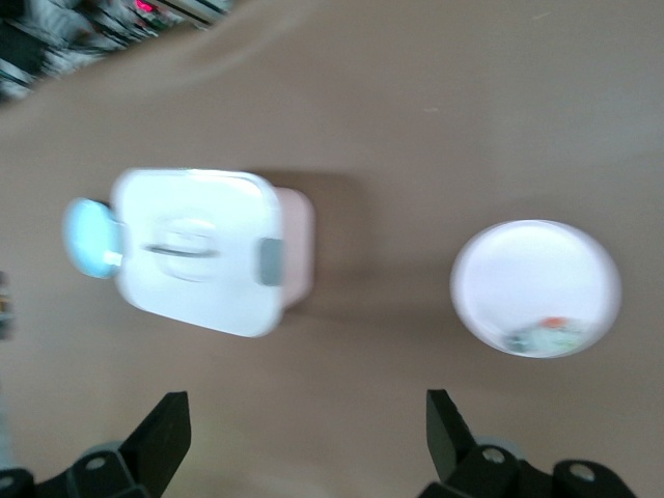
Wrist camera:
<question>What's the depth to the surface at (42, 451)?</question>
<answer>49.0 inches</answer>
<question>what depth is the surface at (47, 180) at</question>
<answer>40.9 inches</answer>
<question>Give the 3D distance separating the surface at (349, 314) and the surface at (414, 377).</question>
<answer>5.6 inches</answer>
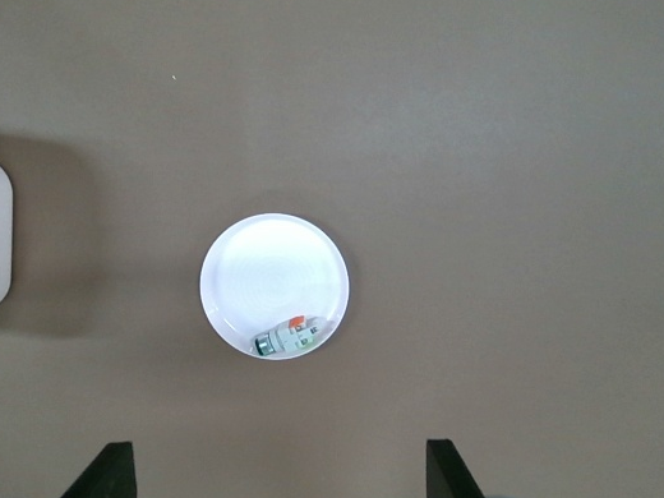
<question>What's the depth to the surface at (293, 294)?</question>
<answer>24.4 inches</answer>
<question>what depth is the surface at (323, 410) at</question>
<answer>25.5 inches</answer>
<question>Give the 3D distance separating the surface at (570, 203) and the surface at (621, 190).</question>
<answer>2.5 inches</answer>
